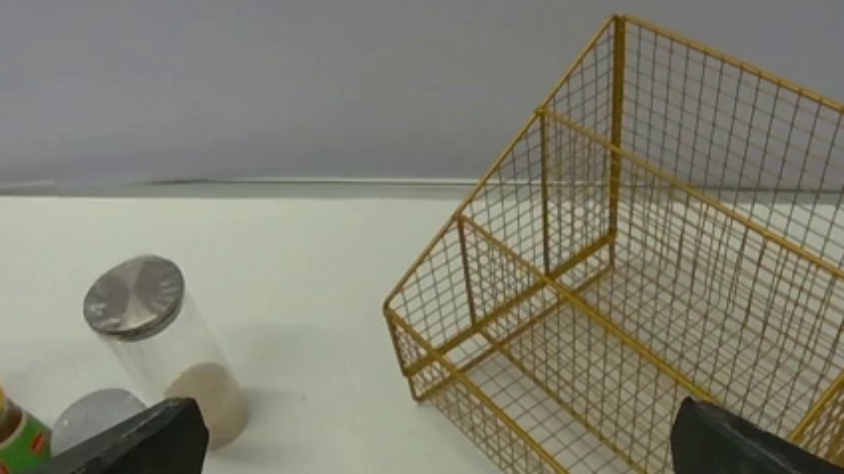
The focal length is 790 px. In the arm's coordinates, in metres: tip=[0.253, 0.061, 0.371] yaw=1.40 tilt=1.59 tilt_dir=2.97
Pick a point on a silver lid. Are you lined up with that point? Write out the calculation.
Silver lid: at (132, 301)
Going straight down, the gripper lands: below the picture
Gap right in the picture ≈ -0.238 m
Gap up in the picture ≈ 0.259 m
Picture right, in the arm's axes = (cos(yaw), sin(yaw)) = (cos(1.40), sin(1.40)) = (0.170, 0.985)
Picture up, in the arm's axes = (-sin(yaw), cos(yaw)) = (-0.985, 0.170)
Move = gap right * picture right + gap up * picture up = -0.238 * (0.170, 0.985) + 0.259 * (-0.985, 0.170) = (-0.296, -0.190) m
Target = tip + move = (0.253, 0.061) + (-0.296, -0.190) = (-0.043, -0.129) m
Length of the move = sqrt((-0.296)^2 + (-0.190)^2) = 0.352 m
Lined up (within 0.02 m)? 0.352 >= 0.02, so no
